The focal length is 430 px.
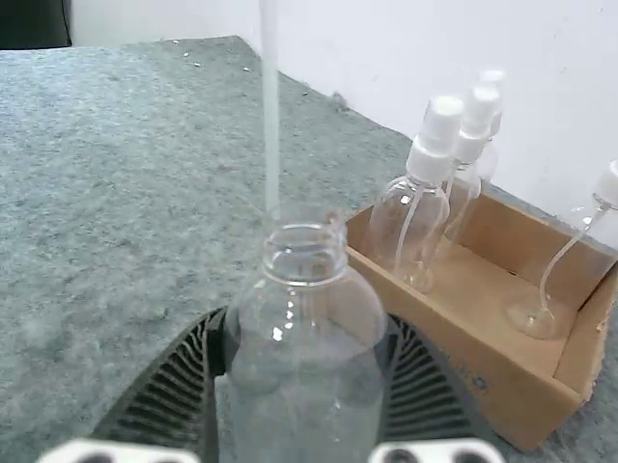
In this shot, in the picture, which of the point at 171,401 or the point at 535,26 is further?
the point at 535,26

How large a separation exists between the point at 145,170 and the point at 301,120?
0.673ft

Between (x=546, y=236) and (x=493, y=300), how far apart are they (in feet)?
0.208

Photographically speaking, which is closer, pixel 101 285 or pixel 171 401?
pixel 171 401

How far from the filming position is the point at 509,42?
0.465 m

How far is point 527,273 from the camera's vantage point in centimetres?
36.3

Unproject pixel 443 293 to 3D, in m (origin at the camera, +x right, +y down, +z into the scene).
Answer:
(0.101, 0.049, 0.349)

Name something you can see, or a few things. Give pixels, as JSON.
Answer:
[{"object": "uncapped clear bottle", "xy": [301, 329]}]

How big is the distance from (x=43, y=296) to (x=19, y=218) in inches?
3.17

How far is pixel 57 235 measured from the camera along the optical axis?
302mm

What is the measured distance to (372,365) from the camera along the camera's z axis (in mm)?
111

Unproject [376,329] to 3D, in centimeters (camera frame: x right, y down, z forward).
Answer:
(1.5, 2.5, 11.3)

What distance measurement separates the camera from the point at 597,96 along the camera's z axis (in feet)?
1.411

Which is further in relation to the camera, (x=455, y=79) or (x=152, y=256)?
(x=455, y=79)

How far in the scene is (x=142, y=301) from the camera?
27.5 centimetres

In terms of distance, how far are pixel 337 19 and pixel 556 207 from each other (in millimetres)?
370

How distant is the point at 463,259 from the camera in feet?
1.256

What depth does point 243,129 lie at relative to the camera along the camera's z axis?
0.467m
